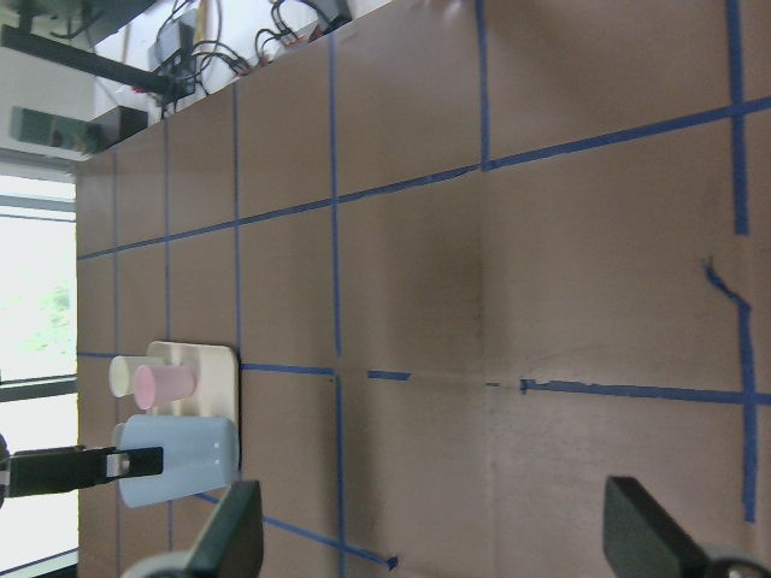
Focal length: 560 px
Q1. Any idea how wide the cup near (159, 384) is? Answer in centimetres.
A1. Just about 6.3 cm.

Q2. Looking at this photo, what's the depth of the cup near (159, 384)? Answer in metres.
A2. It's 0.958 m away.

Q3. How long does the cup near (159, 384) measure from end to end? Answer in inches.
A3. around 4.0 in

